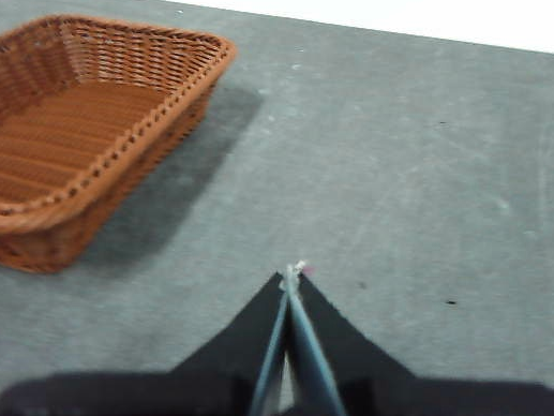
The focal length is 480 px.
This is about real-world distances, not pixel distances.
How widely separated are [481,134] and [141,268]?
13.06 inches

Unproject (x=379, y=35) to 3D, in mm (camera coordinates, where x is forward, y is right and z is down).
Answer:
(662, 143, -240)

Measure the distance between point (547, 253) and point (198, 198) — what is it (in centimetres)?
24.2

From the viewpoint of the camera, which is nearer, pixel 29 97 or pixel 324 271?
pixel 324 271

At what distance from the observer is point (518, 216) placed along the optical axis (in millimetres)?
352

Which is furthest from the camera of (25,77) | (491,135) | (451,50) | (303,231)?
(451,50)

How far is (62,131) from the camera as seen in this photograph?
15.53 inches

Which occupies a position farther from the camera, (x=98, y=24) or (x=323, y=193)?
(x=98, y=24)

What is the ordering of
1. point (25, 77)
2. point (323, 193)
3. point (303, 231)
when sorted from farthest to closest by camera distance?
point (25, 77) → point (323, 193) → point (303, 231)

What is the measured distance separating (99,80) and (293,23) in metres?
0.321

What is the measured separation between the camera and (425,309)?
0.915 feet

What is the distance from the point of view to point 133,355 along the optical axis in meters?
0.247

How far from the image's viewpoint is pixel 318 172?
0.385 meters

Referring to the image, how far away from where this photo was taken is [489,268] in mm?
307

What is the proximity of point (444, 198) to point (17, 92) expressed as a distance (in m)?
0.356

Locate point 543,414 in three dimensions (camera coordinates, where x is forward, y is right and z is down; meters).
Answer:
(0.053, 0.029, 0.023)

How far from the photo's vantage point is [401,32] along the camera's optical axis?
67.8 cm

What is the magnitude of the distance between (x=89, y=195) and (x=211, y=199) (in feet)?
0.367

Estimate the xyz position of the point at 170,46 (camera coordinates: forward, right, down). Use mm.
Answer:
(442, -97, -148)

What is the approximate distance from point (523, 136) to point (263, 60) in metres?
0.297

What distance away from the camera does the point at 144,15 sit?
0.669 meters

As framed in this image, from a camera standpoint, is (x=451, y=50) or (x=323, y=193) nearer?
(x=323, y=193)

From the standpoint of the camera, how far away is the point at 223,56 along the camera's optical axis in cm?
40.7
